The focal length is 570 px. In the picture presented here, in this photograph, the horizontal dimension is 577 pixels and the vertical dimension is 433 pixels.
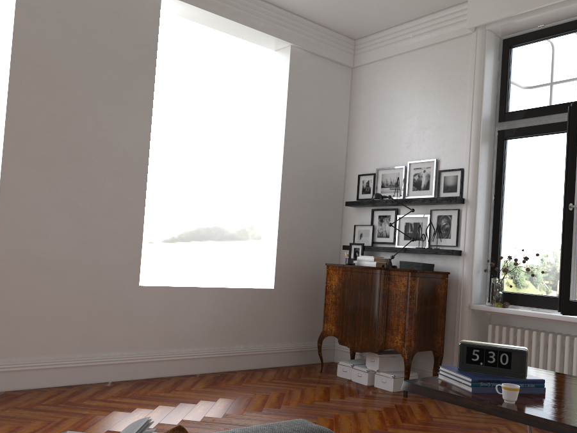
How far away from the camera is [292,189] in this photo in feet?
21.5

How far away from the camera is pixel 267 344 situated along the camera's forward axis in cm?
627

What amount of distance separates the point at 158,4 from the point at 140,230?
7.10 ft

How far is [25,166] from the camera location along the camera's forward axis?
466 centimetres

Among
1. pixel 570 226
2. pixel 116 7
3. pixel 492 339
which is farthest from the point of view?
pixel 492 339

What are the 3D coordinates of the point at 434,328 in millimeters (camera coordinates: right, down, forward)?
(1436, 1100, 5581)

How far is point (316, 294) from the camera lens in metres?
6.76

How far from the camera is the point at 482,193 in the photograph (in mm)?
5724

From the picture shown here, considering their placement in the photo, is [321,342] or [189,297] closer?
[189,297]

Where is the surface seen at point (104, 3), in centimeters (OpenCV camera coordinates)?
(-165, -190, 512)

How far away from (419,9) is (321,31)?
1.16m

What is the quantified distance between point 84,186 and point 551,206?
4.29m

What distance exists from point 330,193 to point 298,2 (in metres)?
2.18

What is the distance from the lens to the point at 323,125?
687cm

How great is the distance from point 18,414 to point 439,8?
551 cm

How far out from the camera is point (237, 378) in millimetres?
5621

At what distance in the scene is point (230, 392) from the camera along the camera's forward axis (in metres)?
5.00

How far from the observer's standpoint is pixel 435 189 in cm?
603

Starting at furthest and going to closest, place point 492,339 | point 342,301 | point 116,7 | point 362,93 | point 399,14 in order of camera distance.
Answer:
point 362,93, point 399,14, point 342,301, point 492,339, point 116,7

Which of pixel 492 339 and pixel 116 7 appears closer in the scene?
pixel 116 7

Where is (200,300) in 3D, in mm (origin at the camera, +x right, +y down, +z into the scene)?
(-891, 856, 5723)

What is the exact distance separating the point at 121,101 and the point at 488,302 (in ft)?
13.4

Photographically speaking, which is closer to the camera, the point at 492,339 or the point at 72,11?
the point at 72,11
